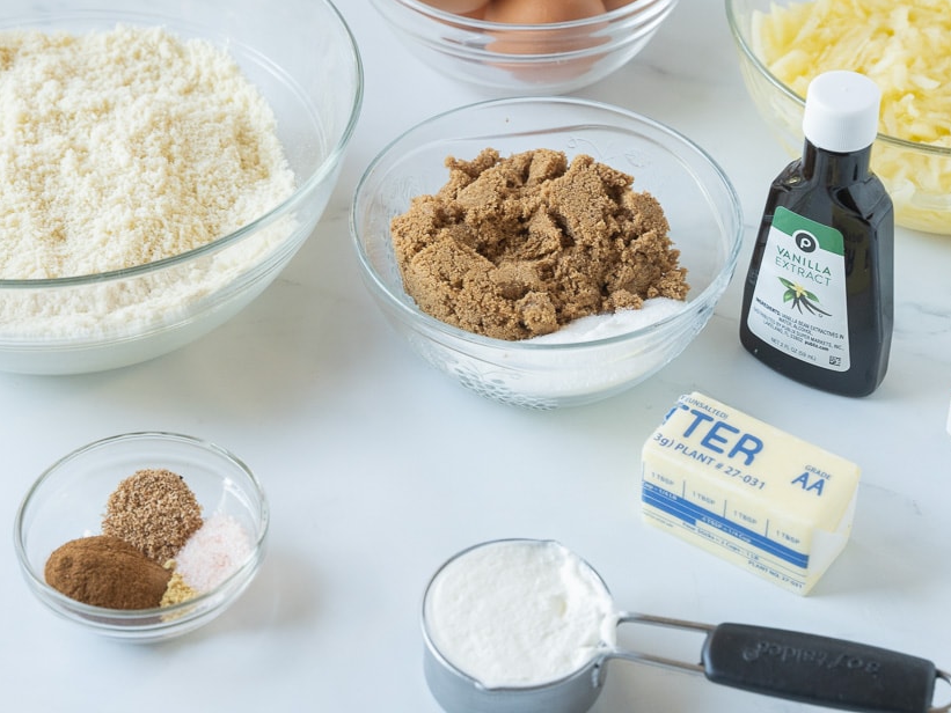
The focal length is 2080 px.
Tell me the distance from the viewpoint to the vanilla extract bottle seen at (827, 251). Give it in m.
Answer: 0.719 metres
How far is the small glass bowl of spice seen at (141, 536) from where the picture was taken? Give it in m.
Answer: 0.696 metres
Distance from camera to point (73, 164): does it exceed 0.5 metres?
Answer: yep
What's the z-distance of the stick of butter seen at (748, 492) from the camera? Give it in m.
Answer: 0.683 metres
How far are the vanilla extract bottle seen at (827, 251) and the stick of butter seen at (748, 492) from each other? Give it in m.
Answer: 0.092 metres
